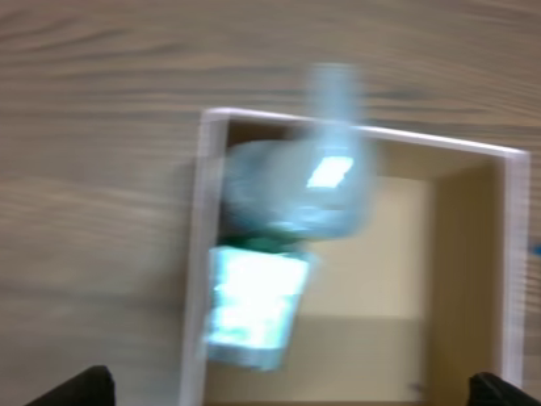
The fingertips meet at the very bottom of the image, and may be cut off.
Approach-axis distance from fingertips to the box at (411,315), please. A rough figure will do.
About 21 cm
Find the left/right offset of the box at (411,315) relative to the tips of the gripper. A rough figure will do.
Right by 9 cm
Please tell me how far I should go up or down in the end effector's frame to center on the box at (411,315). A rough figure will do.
Down by 14 cm
